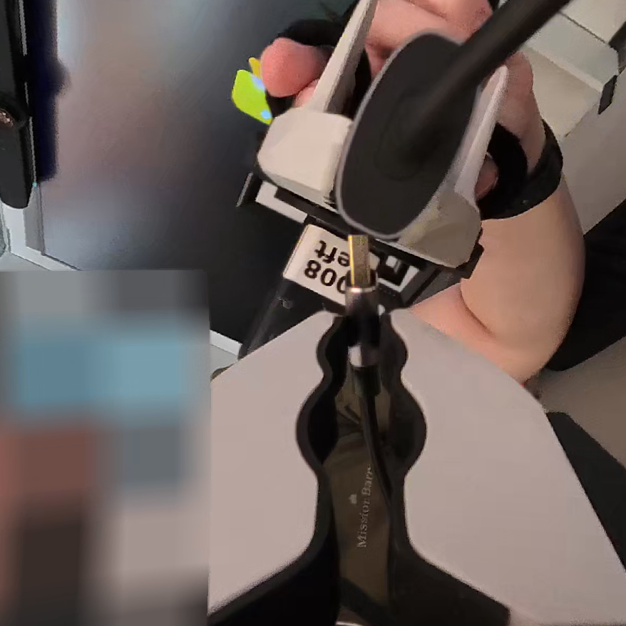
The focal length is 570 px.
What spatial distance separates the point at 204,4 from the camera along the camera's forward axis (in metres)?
1.497

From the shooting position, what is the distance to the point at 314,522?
0.075 m

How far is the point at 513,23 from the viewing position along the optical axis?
0.057 m

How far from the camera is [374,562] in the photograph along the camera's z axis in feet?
1.448

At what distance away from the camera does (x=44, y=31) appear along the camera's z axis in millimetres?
1716
